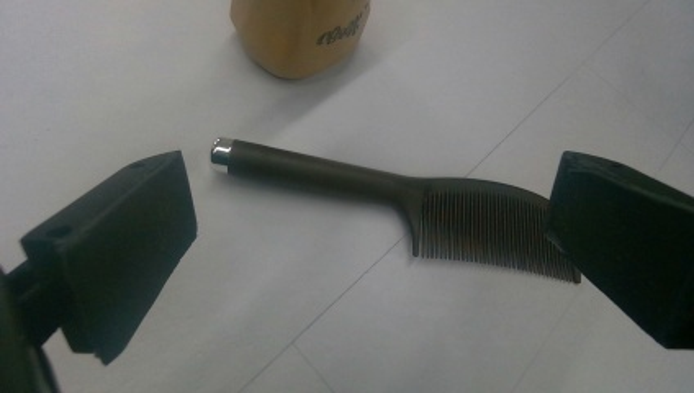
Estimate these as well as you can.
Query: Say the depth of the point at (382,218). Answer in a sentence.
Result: The depth is 201 mm.
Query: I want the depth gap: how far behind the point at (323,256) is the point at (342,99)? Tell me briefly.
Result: 41 mm behind.
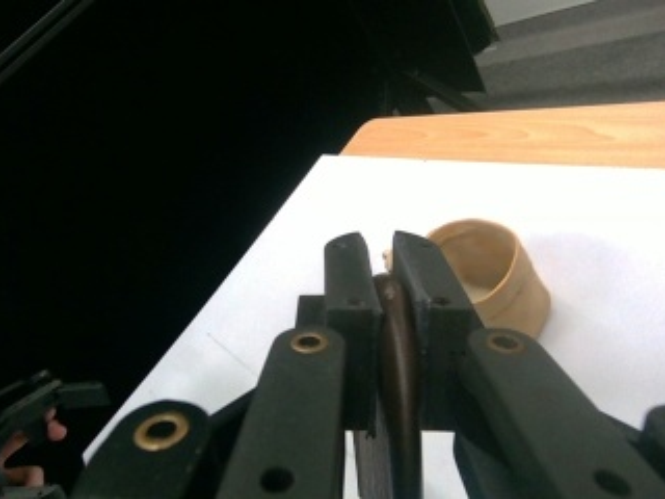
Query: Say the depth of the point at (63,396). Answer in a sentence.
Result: The depth is 405 mm.
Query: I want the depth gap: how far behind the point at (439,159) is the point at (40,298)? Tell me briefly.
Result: 511 mm behind.
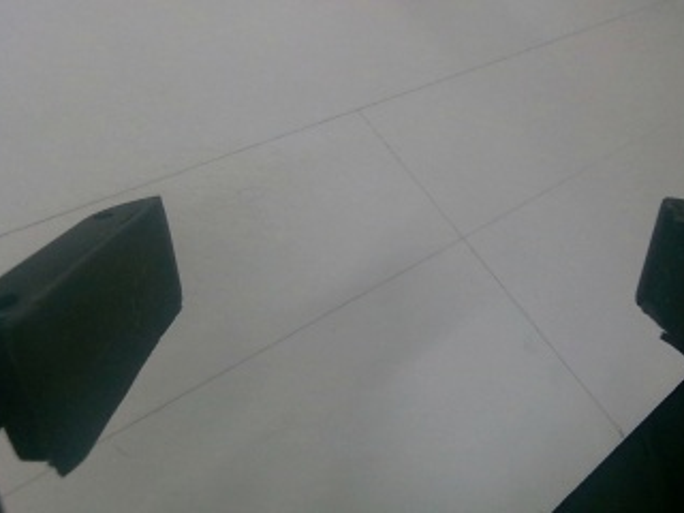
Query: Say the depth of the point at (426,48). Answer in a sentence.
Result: The depth is 286 mm.
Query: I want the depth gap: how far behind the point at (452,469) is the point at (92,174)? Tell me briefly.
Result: 45 mm behind.
